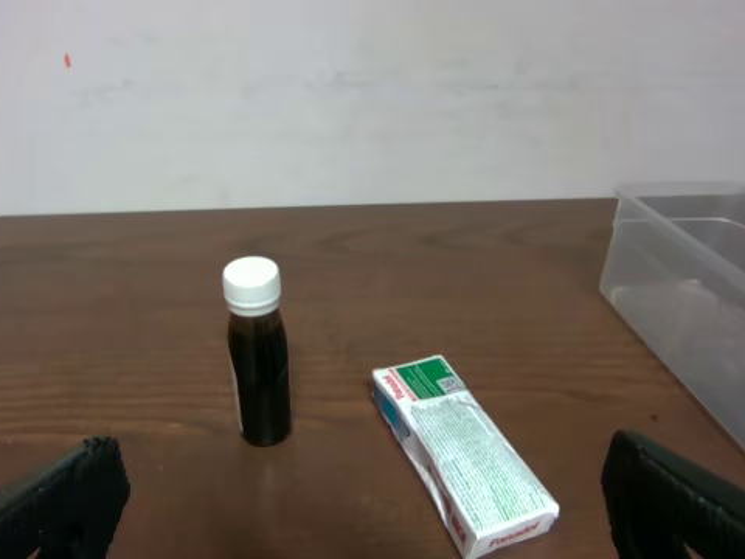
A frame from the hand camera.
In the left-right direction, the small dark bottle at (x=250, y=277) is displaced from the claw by 2 inches to the left.
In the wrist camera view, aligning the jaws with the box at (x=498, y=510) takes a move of 3 inches to the right and 5 inches down.
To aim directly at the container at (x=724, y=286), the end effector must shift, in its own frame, down.
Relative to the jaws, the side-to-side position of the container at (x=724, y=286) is 9 inches to the right.
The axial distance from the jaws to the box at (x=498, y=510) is 4 inches.
